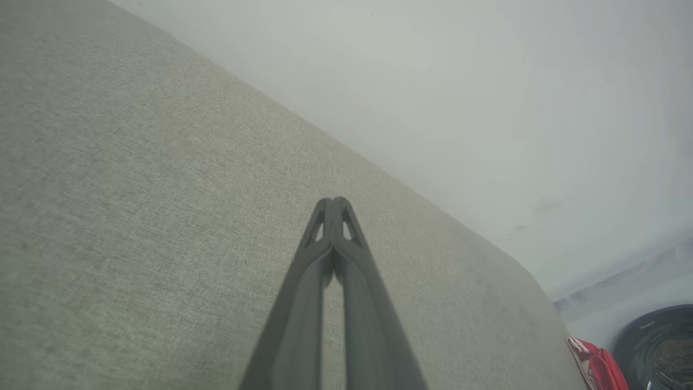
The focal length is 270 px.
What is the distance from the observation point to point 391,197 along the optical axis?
385mm

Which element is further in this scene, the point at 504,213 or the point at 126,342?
the point at 504,213

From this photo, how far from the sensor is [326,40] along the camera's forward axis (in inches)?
20.49

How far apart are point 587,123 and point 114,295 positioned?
85.2cm

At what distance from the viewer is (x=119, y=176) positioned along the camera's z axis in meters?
0.178

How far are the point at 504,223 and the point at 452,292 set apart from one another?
0.595 meters

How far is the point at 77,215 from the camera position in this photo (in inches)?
5.82

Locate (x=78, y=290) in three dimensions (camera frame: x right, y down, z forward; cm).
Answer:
(-13.7, 5.4, 12.8)

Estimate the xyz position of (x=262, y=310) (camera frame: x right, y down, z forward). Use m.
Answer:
(-0.055, 0.083, 0.175)

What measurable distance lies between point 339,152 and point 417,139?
30.9cm

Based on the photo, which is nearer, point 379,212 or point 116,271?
point 116,271

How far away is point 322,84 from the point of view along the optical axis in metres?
0.570

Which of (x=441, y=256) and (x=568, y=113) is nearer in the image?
(x=441, y=256)

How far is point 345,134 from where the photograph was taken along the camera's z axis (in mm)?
636

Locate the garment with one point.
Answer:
(598, 368)

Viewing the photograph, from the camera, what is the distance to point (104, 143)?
187mm

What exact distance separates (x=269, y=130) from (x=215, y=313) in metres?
0.221

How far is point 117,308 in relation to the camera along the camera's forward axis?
0.438 feet
